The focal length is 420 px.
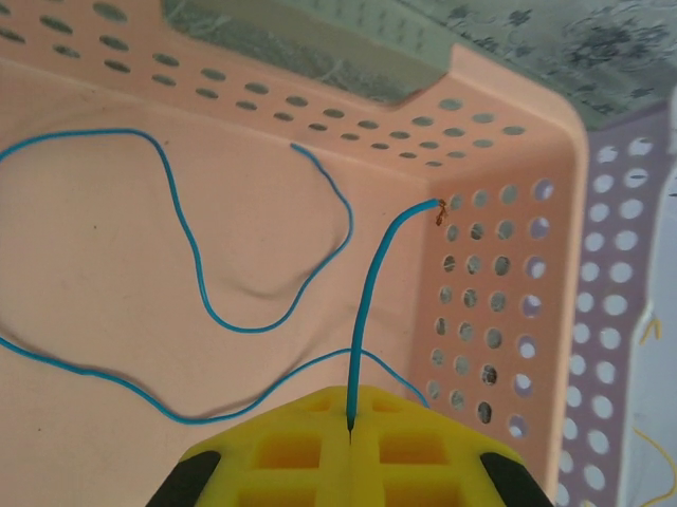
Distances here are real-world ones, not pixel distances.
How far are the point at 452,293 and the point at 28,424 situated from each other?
0.173m

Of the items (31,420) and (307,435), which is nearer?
(307,435)

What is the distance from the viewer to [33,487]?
145 mm

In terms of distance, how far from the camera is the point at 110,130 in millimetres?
153

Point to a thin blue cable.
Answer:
(363, 306)

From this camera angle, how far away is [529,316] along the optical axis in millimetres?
155

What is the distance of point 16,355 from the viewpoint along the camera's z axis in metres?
0.143

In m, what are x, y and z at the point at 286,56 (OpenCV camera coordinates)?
(-0.017, -0.059, 0.124)

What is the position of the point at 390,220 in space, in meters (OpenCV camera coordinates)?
(0.023, -0.017, 0.203)

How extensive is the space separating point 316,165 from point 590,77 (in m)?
0.208

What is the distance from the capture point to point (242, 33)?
116 millimetres

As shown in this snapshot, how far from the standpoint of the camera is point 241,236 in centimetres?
17.4

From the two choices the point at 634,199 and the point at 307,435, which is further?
the point at 634,199

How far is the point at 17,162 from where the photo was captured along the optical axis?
14.2 centimetres

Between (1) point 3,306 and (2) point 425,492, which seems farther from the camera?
(1) point 3,306

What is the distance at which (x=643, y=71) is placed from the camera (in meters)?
0.255

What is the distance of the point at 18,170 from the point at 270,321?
106mm

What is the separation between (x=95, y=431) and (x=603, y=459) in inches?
7.83
